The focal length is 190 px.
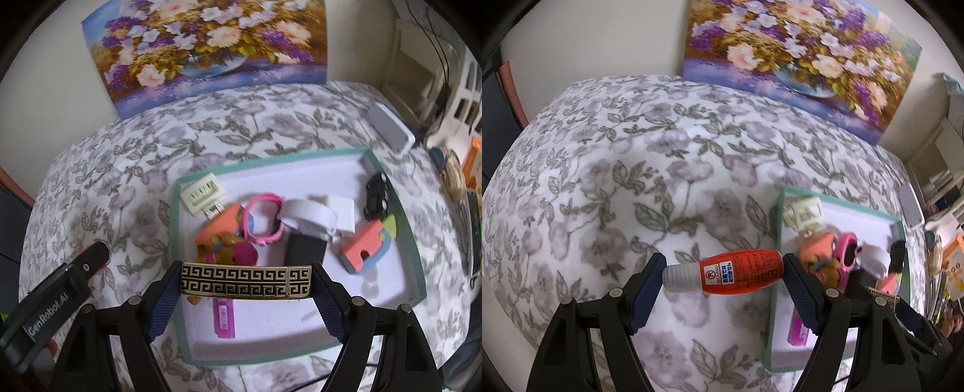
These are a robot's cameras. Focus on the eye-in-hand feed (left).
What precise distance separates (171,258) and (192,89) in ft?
1.344

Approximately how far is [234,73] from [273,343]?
0.512m

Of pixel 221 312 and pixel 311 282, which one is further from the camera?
pixel 221 312

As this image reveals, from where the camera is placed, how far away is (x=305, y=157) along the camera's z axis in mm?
234

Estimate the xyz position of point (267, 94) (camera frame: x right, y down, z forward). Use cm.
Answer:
(5.3, -26.4, 35.4)

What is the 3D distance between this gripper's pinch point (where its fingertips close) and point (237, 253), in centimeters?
4.1

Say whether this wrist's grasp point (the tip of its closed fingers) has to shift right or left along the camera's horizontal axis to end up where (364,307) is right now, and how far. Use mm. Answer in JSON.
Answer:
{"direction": "right", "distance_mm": 53}

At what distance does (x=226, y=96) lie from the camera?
1.213 ft

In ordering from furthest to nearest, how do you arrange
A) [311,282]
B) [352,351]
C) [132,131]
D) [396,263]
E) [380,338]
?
[132,131] → [396,263] → [380,338] → [311,282] → [352,351]

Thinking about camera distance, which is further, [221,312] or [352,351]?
[221,312]

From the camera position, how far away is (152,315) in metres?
0.064

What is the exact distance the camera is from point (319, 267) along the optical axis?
101mm

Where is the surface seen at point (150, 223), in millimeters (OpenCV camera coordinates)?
(-138, 16, 248)

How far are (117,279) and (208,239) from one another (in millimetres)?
165

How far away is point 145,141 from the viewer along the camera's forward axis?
33.8 centimetres

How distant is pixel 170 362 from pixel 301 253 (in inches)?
8.14

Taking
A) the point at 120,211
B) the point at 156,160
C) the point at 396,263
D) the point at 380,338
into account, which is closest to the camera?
the point at 380,338

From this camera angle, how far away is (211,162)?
27.6cm

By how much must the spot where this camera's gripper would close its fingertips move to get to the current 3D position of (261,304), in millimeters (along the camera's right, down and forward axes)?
(18, 63, 53)

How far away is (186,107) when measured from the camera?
37.0 centimetres

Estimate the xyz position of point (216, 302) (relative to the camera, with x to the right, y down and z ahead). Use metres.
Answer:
(-0.029, 0.097, 0.180)

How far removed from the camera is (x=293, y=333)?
163 mm

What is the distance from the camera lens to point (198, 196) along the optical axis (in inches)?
8.73

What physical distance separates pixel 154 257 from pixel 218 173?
0.143 m

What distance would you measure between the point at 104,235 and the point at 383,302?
42.4 centimetres

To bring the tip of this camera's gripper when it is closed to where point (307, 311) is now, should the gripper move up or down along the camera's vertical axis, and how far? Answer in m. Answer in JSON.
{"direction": "down", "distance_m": 0.071}

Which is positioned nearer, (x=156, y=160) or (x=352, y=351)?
(x=352, y=351)
